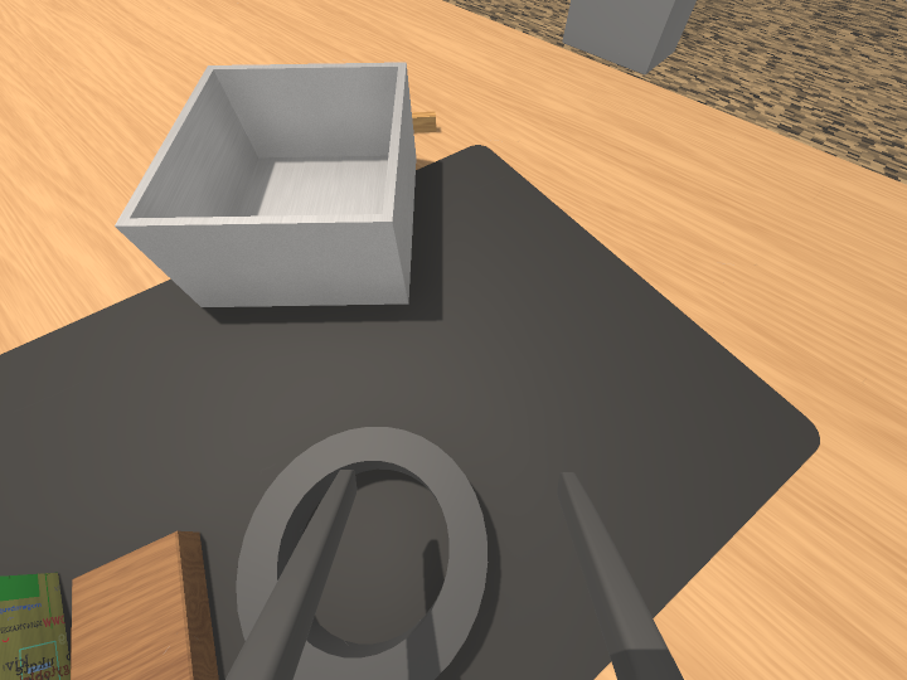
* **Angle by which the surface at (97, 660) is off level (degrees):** 0
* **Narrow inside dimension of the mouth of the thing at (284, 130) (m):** 0.132
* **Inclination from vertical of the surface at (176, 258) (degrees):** 0
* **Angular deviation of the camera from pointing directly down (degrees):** 29
